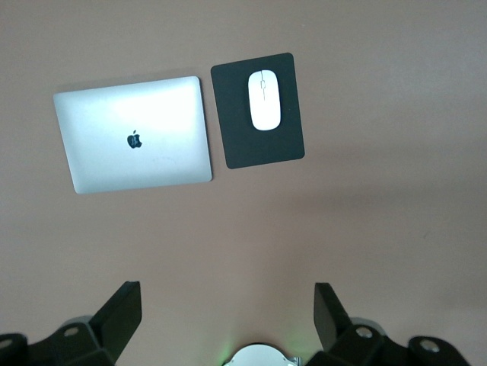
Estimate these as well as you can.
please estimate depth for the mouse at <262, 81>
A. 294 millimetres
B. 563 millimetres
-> B
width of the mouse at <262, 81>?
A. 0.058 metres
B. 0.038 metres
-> A
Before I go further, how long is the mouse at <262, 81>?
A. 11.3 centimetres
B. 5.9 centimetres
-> A
